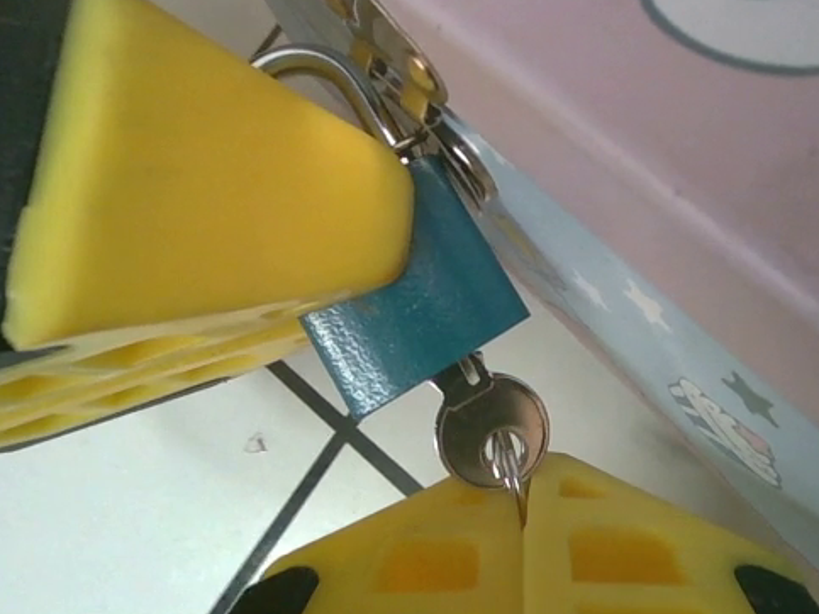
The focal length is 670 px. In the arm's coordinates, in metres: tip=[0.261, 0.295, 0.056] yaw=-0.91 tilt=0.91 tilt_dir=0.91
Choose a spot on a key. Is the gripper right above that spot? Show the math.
Key: pixel (494, 433)
Spot straight below the gripper: (592, 507)
Error right in the image ≈ 0.001 m
Error up in the image ≈ 0.007 m
Image right, in the arm's axes = (cos(yaw), sin(yaw)) = (cos(-0.91), sin(-0.91)) = (0.614, -0.790)
Image up, in the arm's axes = (-sin(yaw), cos(yaw)) = (0.790, 0.614)
Move = error right × image right + error up × image up = 0.001 × (0.614, -0.790) + 0.007 × (0.790, 0.614) = (0.006, 0.004) m
New position = tip + move = (0.261, 0.295) + (0.006, 0.004) = (0.267, 0.299) m
Length of the move = √(0.006² + 0.004²) = 0.007 m
Lined up (within 0.02 m)? 0.007 < 0.02, so yes
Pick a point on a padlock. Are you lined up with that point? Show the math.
Padlock: pixel (411, 309)
Spot straight below the gripper: (592, 507)
Error right in the image ≈ -0.004 m
Error up in the image ≈ 0.019 m
Image right, in the arm's axes = (cos(yaw), sin(yaw)) = (cos(-0.91), sin(-0.91)) = (0.614, -0.790)
Image up, in the arm's axes = (-sin(yaw), cos(yaw)) = (0.790, 0.614)
Move = error right × image right + error up × image up = -0.004 × (0.614, -0.790) + 0.019 × (0.790, 0.614) = (0.013, 0.015) m
New position = tip + move = (0.261, 0.295) + (0.013, 0.015) = (0.274, 0.310) m
Length of the move = √(0.013² + 0.015²) = 0.01985 m
Lined up (within 0.02 m)? 0.01985 < 0.02, so yes
